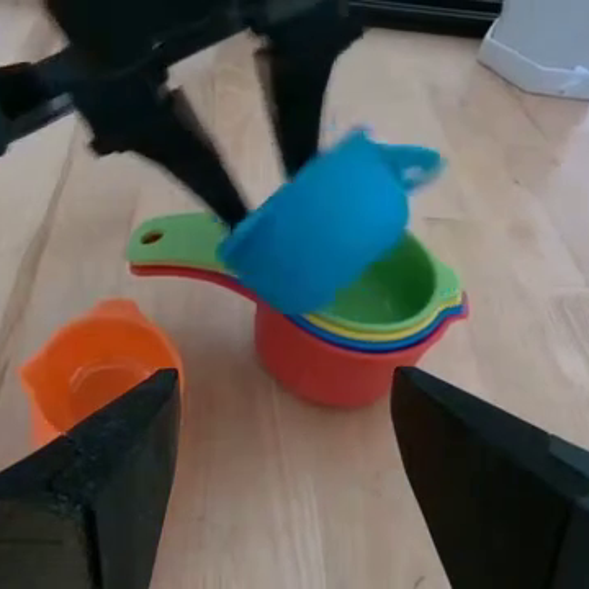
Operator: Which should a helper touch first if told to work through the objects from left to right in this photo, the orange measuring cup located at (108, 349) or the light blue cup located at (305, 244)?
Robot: the orange measuring cup
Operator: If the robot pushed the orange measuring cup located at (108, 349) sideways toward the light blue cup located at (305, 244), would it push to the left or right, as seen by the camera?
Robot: right
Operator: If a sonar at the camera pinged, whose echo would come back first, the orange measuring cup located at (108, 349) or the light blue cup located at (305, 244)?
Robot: the light blue cup
